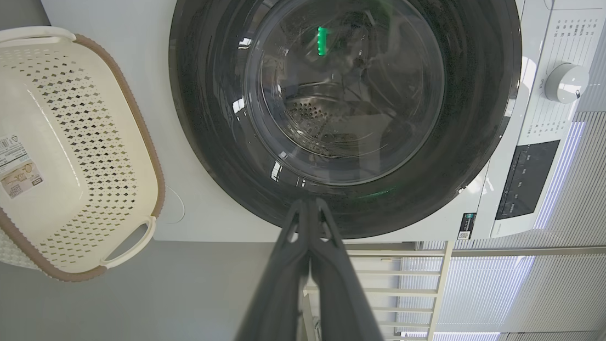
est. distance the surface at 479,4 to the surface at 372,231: 0.335 metres
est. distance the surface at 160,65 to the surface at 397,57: 0.337 metres
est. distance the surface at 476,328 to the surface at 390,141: 1.884 metres
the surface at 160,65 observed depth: 0.389 metres
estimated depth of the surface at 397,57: 0.352 metres
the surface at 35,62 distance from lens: 0.333 metres
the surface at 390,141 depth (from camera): 0.403 metres
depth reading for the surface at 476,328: 1.643 metres
